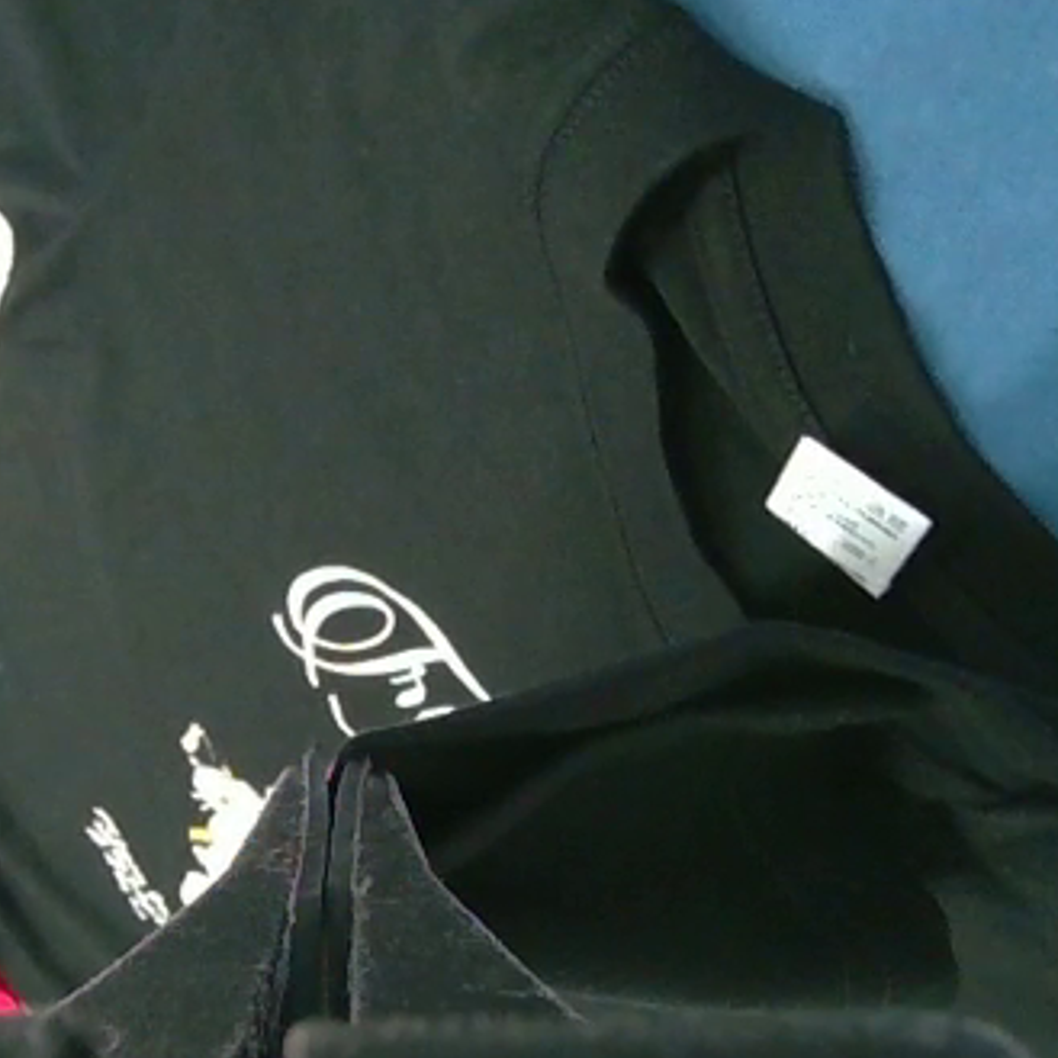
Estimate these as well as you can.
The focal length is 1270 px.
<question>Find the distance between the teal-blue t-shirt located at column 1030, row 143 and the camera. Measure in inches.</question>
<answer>7.3 inches.</answer>
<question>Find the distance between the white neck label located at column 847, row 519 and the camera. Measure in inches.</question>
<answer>8.6 inches.</answer>
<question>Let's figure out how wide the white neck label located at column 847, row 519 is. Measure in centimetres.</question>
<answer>I'd estimate 2.6 centimetres.</answer>
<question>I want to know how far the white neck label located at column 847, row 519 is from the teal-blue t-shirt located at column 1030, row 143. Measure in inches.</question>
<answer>Somewhere around 2.5 inches.</answer>
